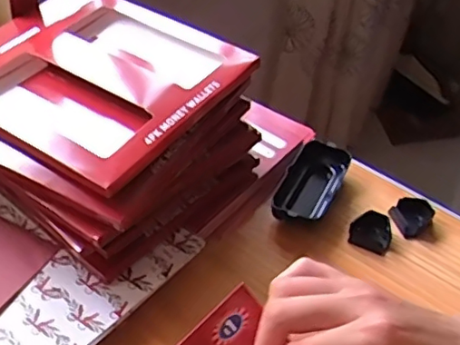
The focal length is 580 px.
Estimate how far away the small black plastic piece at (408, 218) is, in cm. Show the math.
Edges: (399, 198), (425, 233)
True size ≈ 4.2 cm
Apparent size = √((425 - 399)² + (233 - 198)²) = 44 px
Distance = focal length × true size / apparent size = 580 × 4.2 / 44 = 55.4 cm
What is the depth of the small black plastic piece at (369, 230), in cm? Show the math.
Edges: (350, 223), (391, 239)
True size ≈ 4.2 cm
Apparent size = √((391 - 350)² + (239 - 223)²) = 44 px
Distance = focal length × true size / apparent size = 580 × 4.2 / 44 = 55.4 cm
